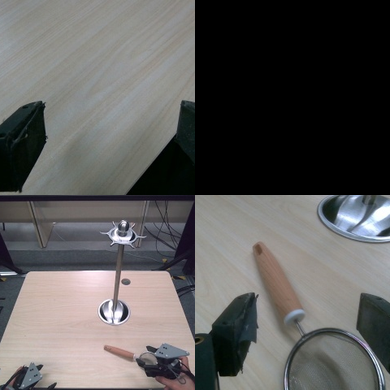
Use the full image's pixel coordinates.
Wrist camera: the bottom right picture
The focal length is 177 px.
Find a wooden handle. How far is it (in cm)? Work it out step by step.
Position in the image: (278, 283)
Edges: (266, 288), (286, 278)
Apparent span = sqrt((286 - 266)^2 + (288 - 278)^2) = 22 px
Physical span ≈ 2.3 cm
Distance = focal length * physical span / apparent span = 177 * 2.3 / 22 = 18.5 cm
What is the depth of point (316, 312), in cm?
17.7
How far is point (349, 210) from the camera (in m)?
0.28
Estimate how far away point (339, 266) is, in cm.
21.4
